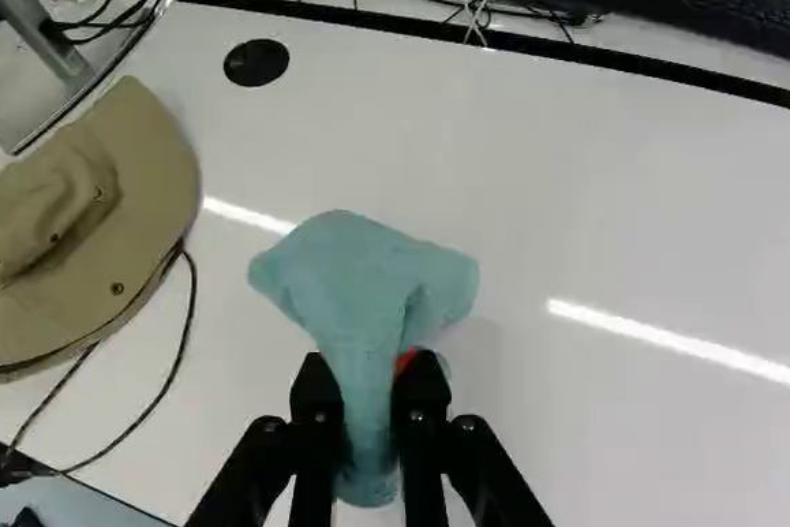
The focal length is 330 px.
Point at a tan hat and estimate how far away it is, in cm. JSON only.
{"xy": [82, 232], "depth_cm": 32.0}
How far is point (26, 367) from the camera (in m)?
0.295
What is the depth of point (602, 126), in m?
0.370
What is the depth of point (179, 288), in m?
0.328
